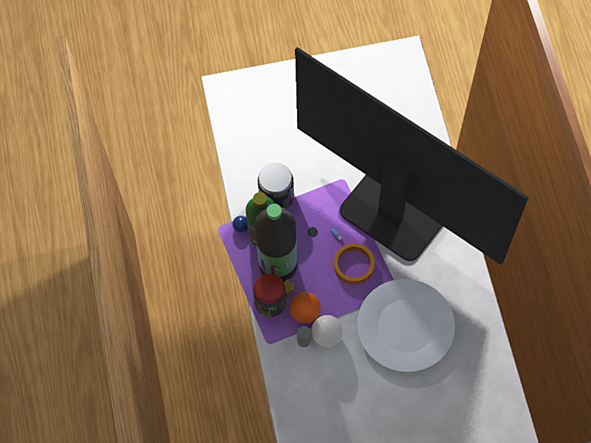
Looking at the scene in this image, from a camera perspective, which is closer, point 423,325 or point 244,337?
point 423,325

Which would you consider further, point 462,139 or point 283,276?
point 462,139

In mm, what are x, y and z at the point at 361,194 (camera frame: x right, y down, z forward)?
(155, -63, 2831)

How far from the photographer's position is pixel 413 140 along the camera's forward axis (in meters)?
2.45

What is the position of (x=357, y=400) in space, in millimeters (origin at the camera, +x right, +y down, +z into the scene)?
(135, 393, 2648)

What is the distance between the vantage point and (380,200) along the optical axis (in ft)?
8.99

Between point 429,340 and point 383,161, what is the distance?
417mm

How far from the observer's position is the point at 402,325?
2708 mm

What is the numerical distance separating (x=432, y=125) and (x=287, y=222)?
569 mm

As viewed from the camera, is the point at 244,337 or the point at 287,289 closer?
the point at 287,289

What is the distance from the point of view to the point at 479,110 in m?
3.30

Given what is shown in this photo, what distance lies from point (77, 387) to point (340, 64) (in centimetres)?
130.4

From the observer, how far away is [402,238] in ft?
9.14

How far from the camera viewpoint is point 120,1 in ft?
13.48

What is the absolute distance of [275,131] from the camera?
9.561 feet

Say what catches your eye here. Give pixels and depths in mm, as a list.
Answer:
- jar (270, 295): 2638 mm

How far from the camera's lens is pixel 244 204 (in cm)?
283.9

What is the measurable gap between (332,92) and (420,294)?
0.53 metres
